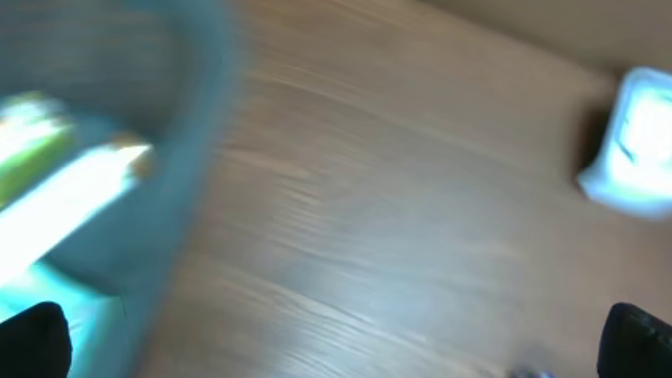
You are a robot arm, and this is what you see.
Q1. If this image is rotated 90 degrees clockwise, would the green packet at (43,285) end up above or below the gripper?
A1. Above.

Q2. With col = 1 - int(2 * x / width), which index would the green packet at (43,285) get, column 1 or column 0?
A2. Column 1.

